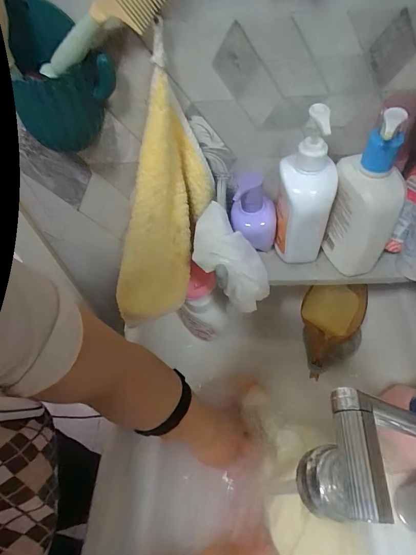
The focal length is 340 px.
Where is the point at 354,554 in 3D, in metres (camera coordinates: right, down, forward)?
(0.184, 0.348, 0.431)

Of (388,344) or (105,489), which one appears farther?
(388,344)

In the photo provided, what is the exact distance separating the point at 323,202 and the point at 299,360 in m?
0.292

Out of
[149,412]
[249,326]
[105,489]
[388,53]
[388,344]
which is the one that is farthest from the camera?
[249,326]

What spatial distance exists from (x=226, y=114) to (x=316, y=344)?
0.355 m

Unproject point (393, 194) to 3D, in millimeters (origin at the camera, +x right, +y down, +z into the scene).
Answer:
(174, -78, 321)

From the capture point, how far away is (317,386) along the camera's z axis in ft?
1.768

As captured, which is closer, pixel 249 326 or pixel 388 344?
pixel 388 344

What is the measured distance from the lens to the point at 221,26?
0.320m

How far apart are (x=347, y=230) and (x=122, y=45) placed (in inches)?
11.90

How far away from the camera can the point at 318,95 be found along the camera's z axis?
0.356m

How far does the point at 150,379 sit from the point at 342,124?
0.362 metres

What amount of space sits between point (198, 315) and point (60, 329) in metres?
0.255

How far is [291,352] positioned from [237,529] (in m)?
0.262

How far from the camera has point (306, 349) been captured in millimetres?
548

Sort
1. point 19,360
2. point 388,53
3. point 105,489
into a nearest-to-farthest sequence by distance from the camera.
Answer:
point 19,360 < point 388,53 < point 105,489

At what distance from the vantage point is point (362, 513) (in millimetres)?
204

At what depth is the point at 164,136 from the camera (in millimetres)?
356

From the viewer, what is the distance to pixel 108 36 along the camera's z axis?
0.332 metres

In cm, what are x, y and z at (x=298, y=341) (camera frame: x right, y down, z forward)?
(15.1, 10.6, 56.8)

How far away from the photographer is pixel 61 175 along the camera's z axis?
1.551ft

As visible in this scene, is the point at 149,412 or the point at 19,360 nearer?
the point at 19,360

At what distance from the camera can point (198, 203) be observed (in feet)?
1.410
